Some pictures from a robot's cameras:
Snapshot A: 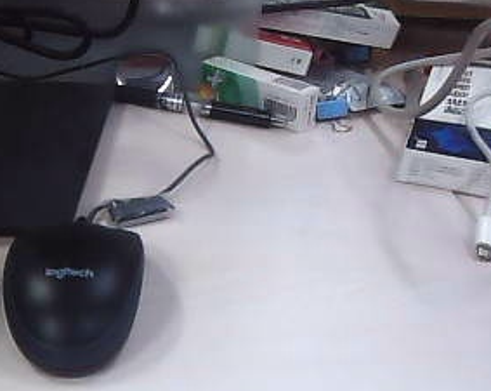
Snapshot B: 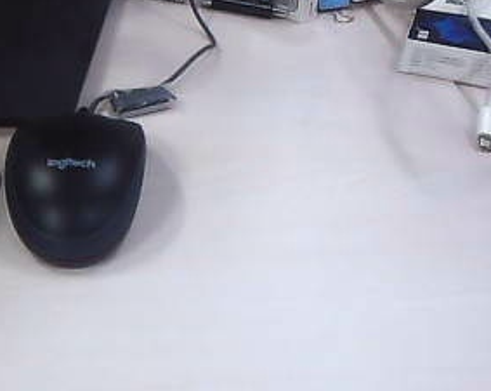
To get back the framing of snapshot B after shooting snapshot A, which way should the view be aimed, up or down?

down

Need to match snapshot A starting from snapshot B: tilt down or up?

up

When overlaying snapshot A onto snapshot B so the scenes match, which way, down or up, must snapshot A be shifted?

up

